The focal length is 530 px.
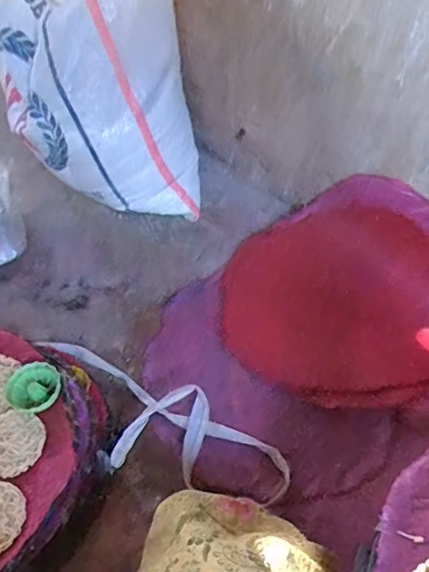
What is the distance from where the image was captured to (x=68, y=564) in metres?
0.597

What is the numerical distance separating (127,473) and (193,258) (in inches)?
14.32

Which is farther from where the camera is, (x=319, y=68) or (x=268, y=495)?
(x=319, y=68)

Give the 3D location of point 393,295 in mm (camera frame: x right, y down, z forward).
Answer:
(276, 15, 801)

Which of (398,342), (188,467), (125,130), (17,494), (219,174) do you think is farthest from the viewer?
(219,174)

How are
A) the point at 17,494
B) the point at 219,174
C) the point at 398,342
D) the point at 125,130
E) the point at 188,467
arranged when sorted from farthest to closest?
the point at 219,174 → the point at 125,130 → the point at 398,342 → the point at 188,467 → the point at 17,494

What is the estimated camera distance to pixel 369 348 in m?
0.720

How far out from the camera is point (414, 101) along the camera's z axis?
65.6 cm

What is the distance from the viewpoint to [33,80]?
0.806 meters

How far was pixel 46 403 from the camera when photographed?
2.107ft

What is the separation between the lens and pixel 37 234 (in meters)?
0.917

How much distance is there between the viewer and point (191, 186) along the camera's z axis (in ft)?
3.078

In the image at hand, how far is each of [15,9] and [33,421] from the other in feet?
1.925

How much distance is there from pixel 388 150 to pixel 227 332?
340 millimetres

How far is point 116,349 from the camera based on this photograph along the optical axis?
0.779 m

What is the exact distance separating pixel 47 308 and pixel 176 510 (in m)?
0.435

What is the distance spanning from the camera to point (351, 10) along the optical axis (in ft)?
2.142

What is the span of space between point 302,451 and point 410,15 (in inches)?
20.69

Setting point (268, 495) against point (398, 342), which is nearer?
point (268, 495)

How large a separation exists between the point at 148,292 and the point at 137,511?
0.329 metres

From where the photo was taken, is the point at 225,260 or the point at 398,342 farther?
the point at 225,260

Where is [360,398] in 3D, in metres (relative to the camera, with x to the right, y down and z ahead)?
(0.189, 0.146, 0.674)

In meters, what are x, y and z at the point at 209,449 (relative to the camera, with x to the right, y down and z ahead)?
(-0.005, 0.206, 0.668)
